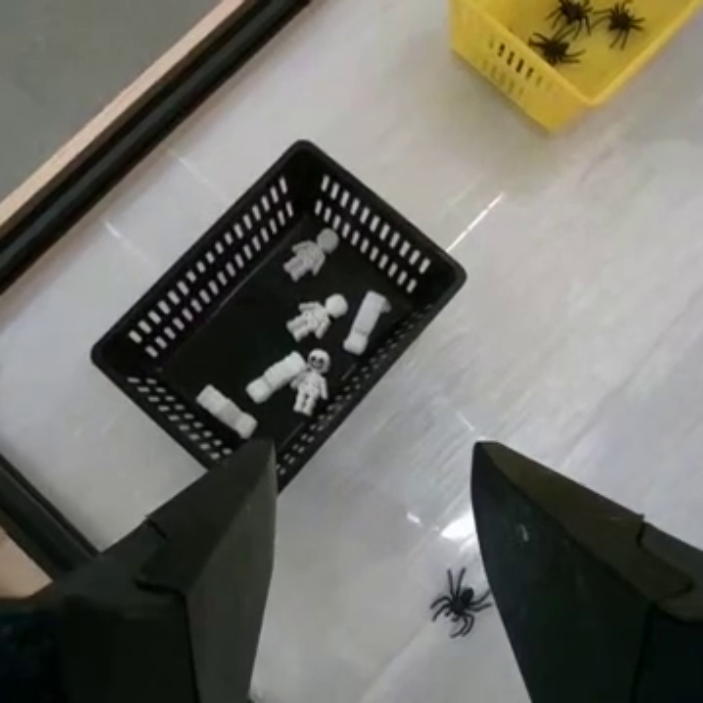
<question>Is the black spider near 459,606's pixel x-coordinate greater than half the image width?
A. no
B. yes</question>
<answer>B</answer>
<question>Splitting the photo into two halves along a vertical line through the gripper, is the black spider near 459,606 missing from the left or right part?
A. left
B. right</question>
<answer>A</answer>
